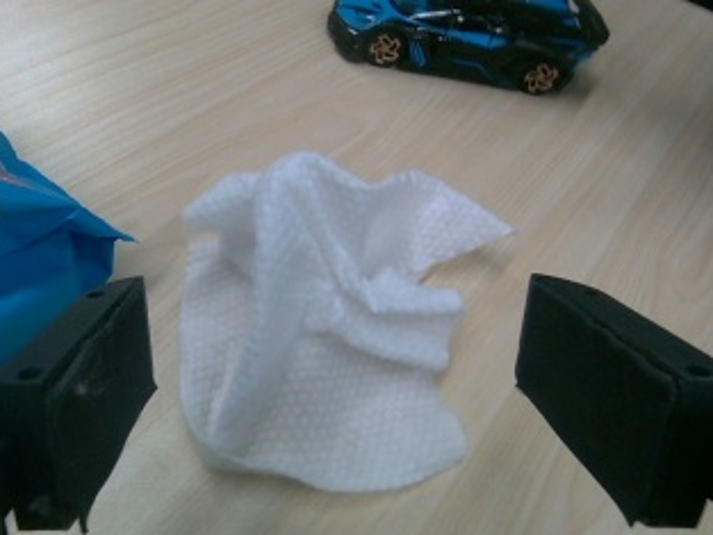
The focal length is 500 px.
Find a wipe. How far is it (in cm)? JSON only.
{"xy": [315, 324], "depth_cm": 15.7}
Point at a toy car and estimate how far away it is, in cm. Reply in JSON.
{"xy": [515, 44], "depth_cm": 26.3}
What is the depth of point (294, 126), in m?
0.24
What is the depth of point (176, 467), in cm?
15.1
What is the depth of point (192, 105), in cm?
24.3
